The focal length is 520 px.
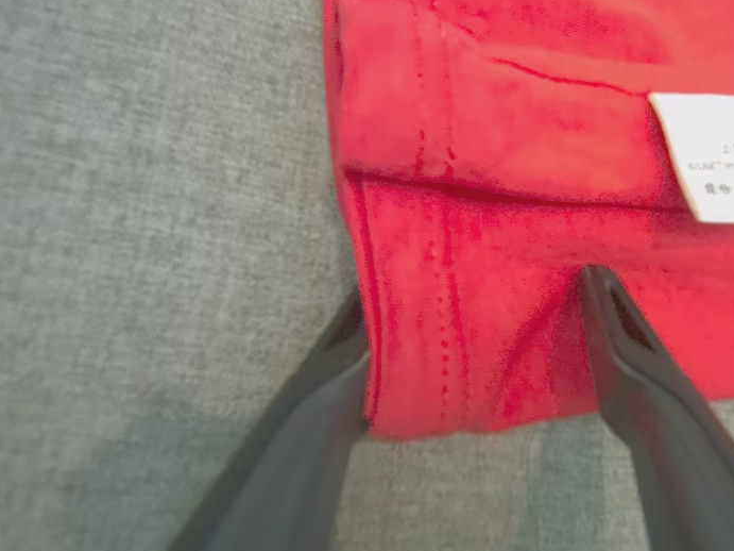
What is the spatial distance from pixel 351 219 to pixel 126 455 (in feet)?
0.160

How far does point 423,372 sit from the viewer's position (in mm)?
84

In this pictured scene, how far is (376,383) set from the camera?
82mm

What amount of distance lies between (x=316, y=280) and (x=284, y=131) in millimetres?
27

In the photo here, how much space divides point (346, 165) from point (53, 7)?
5.6cm

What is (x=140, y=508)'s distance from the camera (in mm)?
85

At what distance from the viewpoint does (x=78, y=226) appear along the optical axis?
0.090 meters

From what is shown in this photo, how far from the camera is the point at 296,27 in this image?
0.329ft

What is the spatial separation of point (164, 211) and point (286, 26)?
4.1cm

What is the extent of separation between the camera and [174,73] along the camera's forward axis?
0.314 feet

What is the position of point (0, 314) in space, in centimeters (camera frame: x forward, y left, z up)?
(8.7, 5.3, -0.6)

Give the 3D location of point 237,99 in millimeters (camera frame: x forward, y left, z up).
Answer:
(96, 22, 31)

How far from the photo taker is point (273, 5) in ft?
0.330

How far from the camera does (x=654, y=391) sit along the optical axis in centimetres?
6.8

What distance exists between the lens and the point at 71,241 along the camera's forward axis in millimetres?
89

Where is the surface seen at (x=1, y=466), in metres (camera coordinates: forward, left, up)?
(0.084, 0.051, -0.027)

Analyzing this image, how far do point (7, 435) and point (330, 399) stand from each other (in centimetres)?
4.7
